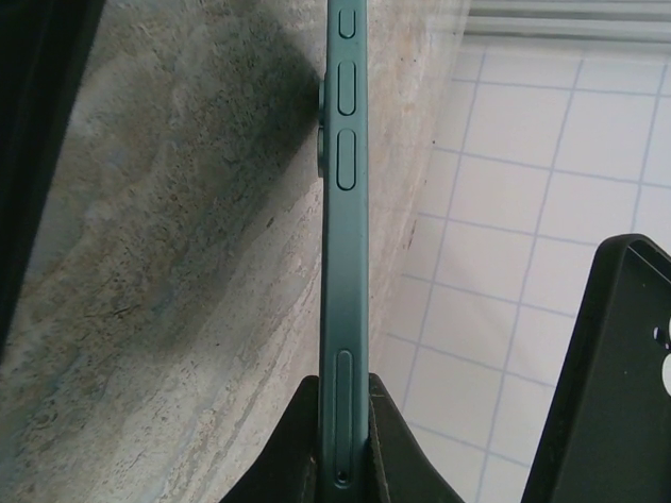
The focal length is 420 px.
Q1. depth from camera for the phone located at 344,240
I need it in centimeters.
A1. 6.8cm

Q2. The spot at 101,124 or the case located at 617,379: which one is nearer the camera?
A2. The spot at 101,124

Q3. Estimate the distance between the camera and the spot at 252,73. I need it in centimeters.
A3. 10.7cm

Q4. From this vantage point, how far off is the spot at 203,375 (centimeters)?
A4. 11.7cm

